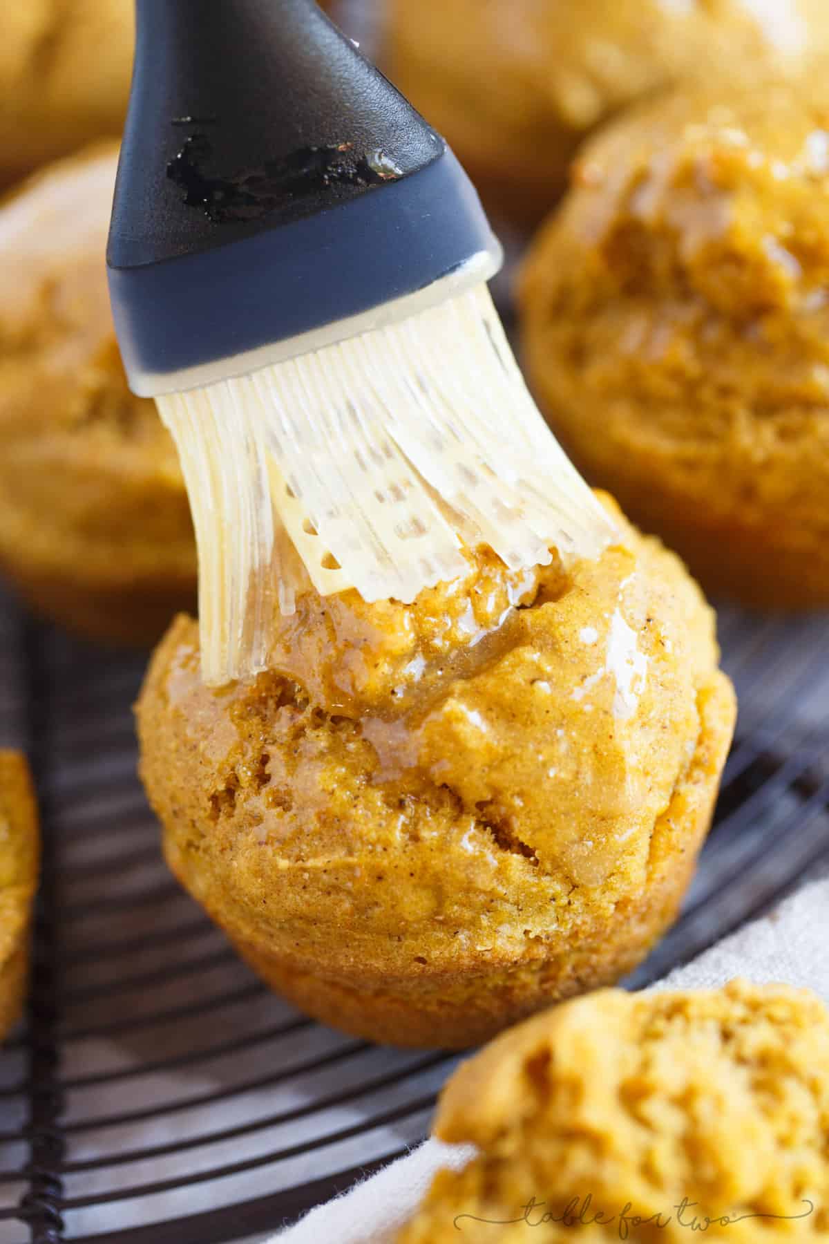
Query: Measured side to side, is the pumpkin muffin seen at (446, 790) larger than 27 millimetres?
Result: Yes.
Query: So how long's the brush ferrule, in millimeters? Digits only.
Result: 42
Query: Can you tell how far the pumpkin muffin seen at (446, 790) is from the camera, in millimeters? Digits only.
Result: 198
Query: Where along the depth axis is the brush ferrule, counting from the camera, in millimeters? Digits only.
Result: 189
